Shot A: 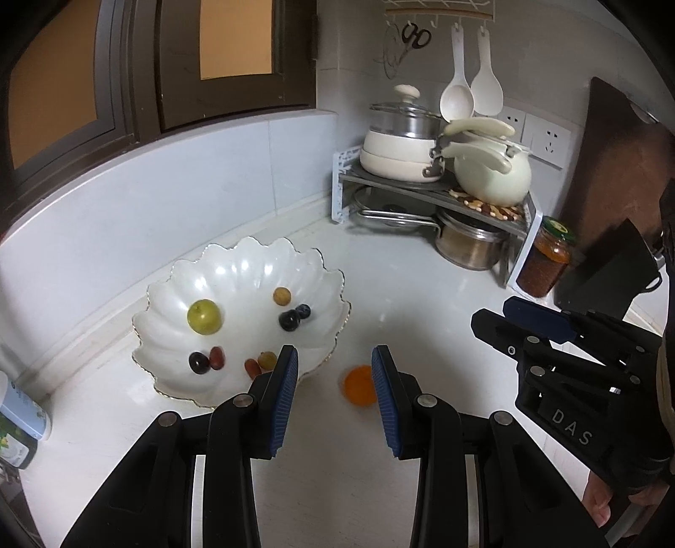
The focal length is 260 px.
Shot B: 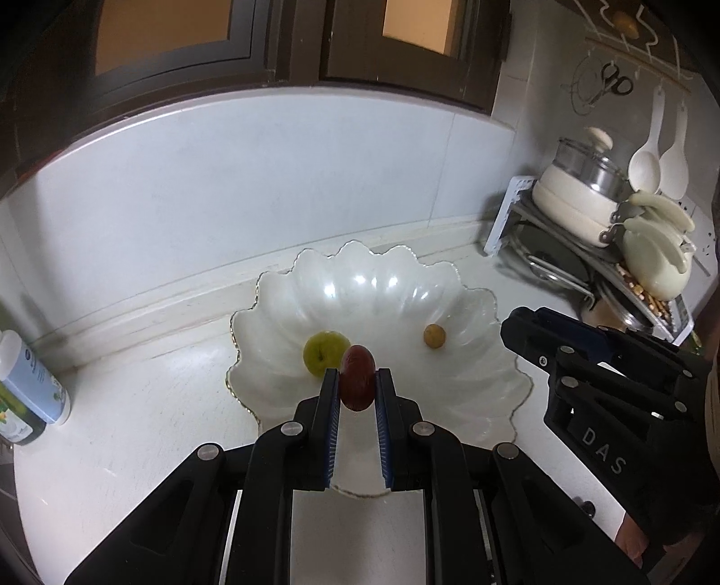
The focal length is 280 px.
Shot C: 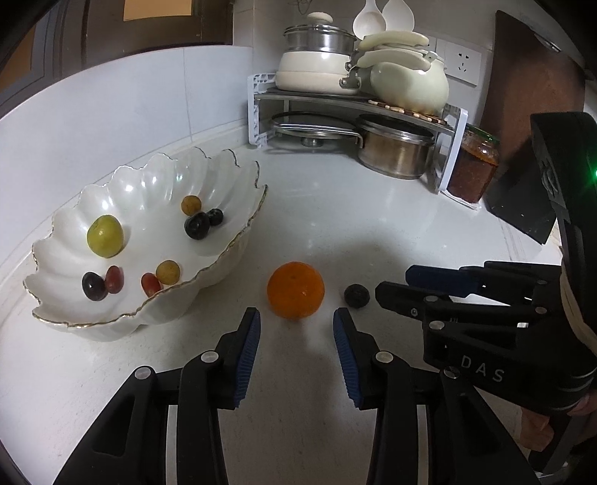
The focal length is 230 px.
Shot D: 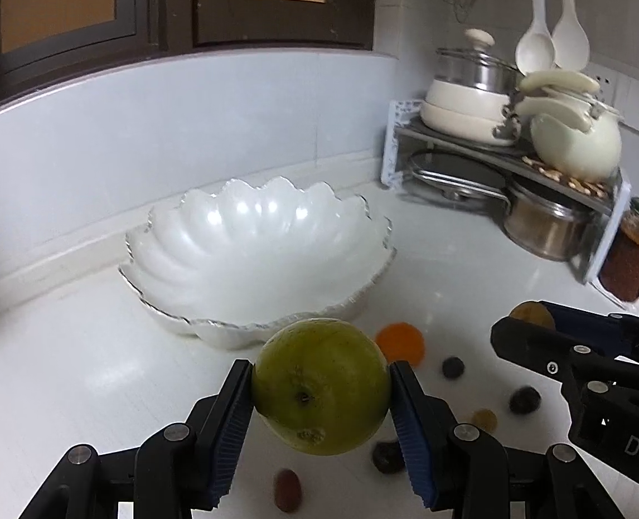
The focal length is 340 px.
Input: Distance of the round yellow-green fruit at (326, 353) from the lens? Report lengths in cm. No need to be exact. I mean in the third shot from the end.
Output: 25cm
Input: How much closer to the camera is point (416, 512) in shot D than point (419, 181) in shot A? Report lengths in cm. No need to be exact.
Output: 25cm
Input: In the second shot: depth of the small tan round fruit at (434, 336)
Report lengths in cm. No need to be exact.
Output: 30cm
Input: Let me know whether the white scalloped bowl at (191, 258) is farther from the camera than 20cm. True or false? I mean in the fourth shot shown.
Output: true
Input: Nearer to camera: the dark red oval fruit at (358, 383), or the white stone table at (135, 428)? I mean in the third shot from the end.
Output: the dark red oval fruit
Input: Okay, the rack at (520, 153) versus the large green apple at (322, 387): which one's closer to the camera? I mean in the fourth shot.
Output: the large green apple
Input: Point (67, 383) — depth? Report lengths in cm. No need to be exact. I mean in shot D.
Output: 25cm
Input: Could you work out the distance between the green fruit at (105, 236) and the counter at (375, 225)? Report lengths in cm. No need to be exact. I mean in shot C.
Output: 32cm
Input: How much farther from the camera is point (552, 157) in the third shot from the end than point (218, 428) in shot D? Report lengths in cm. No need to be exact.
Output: 40cm
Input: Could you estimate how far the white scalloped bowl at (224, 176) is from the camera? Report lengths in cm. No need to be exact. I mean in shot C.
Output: 27cm
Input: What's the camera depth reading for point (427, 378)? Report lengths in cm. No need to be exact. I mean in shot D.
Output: 28cm
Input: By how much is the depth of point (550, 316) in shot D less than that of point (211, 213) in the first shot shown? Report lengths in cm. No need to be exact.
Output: 26cm
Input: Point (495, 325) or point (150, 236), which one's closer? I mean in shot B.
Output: point (150, 236)
